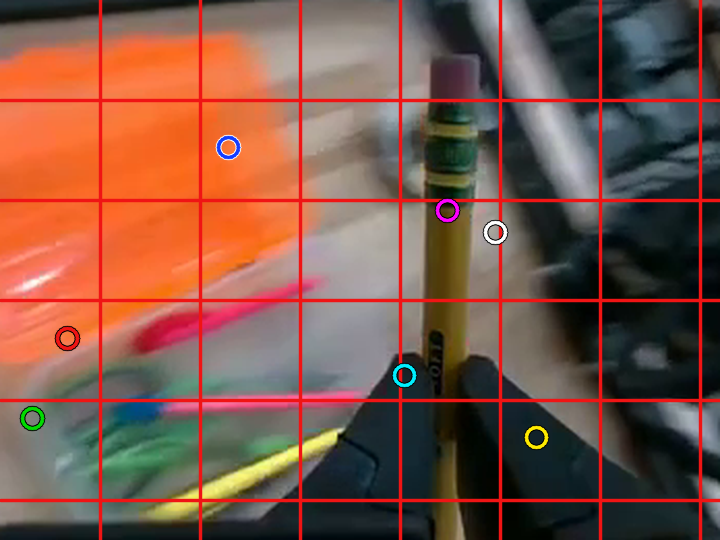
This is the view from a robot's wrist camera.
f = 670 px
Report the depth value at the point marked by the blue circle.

Approx. 44.1 centimetres.

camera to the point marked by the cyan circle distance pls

Approx. 9.7 centimetres.

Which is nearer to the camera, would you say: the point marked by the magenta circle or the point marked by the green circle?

The point marked by the magenta circle.

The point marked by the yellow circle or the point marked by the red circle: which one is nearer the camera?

The point marked by the yellow circle.

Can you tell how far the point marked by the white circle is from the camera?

Approx. 63.3 centimetres.

